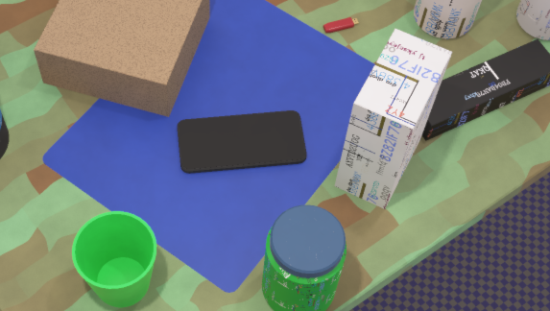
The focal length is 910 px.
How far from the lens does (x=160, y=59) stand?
102.4cm

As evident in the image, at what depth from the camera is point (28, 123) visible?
1.052 meters

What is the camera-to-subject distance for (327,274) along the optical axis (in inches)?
33.89

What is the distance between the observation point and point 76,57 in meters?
1.020

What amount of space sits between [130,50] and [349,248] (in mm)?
330

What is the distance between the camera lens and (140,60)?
102.2 cm

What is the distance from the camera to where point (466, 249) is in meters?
1.856

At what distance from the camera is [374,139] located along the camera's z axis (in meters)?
0.918

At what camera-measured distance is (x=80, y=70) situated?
1.033 m

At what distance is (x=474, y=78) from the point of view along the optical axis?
1074 mm

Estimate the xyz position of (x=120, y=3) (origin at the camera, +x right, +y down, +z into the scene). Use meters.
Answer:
(-0.180, -0.178, 1.061)

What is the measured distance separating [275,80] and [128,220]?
0.284 metres

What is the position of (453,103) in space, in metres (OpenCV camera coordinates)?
(0.203, -0.060, 1.055)

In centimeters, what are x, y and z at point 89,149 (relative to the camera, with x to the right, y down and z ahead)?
(-21.2, -0.7, 103.8)
